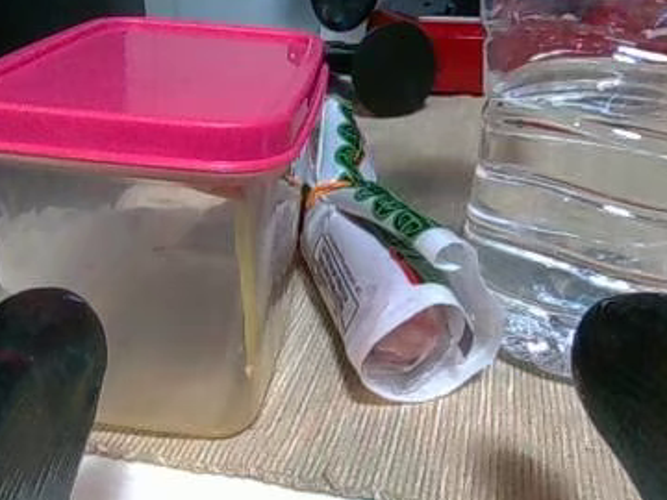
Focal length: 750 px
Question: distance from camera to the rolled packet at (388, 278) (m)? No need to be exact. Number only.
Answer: 0.16

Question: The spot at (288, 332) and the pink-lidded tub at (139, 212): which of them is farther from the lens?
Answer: spot at (288, 332)

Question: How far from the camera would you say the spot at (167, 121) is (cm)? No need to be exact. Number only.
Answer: 12

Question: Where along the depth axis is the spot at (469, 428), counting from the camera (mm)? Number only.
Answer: 152

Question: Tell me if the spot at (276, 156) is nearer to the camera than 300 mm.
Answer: yes

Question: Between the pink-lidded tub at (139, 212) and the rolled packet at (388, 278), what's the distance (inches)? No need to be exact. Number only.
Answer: 2

